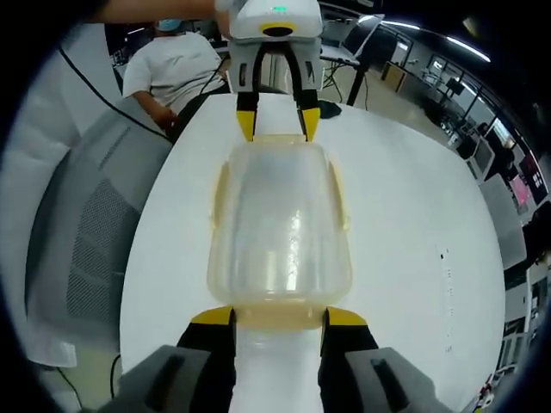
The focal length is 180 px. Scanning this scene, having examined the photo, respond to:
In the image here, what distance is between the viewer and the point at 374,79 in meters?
2.65

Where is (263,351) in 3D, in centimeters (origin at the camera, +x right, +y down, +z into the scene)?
(-1.6, 16.7, 18.4)

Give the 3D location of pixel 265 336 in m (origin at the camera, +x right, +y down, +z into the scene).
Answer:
(-0.014, 0.148, 0.193)

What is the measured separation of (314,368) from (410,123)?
3.02 meters

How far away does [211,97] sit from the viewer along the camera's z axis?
0.45 meters

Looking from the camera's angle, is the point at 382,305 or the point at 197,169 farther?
the point at 197,169

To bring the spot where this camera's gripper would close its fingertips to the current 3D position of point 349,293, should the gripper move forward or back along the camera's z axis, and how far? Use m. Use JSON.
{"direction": "forward", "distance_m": 0.096}

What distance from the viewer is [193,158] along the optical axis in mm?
319

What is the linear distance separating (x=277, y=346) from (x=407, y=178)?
0.43 m

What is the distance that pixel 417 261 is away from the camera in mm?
248

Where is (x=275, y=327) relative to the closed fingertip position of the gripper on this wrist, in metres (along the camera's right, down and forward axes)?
(-0.012, 0.017, -0.022)

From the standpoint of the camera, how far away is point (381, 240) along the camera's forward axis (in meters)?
0.26

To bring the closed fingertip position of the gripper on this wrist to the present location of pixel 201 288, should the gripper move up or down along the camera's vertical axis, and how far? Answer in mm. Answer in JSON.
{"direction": "down", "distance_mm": 38}

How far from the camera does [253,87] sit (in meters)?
0.15

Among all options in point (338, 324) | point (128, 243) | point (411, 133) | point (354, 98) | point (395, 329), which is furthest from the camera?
point (354, 98)

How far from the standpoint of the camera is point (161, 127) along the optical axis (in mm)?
567

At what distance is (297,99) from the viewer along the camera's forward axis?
167mm

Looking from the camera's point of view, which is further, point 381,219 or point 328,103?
point 328,103

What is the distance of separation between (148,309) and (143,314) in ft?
0.05

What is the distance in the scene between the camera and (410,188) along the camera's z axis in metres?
0.33

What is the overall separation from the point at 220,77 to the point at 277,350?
1036 millimetres

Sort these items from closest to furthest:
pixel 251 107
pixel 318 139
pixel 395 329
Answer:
pixel 251 107
pixel 395 329
pixel 318 139

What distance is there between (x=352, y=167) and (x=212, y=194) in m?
0.27

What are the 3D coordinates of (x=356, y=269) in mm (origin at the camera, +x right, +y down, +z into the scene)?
(117, 74, 240)

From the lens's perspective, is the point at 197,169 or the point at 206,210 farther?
the point at 197,169

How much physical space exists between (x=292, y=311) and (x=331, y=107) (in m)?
0.49

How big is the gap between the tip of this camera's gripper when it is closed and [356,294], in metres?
0.15
